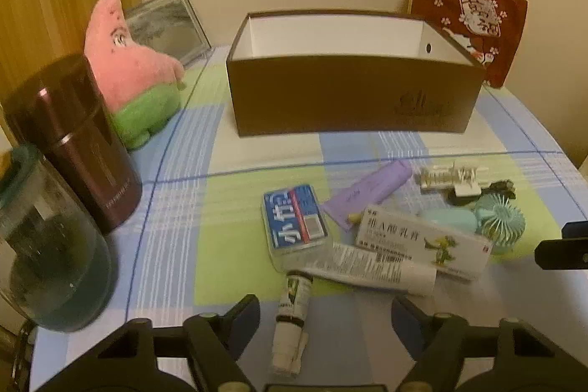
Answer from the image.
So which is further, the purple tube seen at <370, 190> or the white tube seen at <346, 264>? the purple tube
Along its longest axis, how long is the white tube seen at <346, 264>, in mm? 108mm
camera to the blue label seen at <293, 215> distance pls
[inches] 11in
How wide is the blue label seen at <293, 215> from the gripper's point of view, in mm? 48mm
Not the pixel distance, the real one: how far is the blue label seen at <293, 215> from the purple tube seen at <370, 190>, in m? 0.10m
